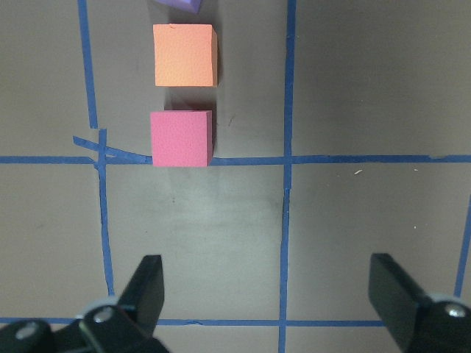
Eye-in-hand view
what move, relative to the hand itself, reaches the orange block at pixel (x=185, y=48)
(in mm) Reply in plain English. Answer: 72mm to the left, 125mm up and 214mm forward, relative to the hand.
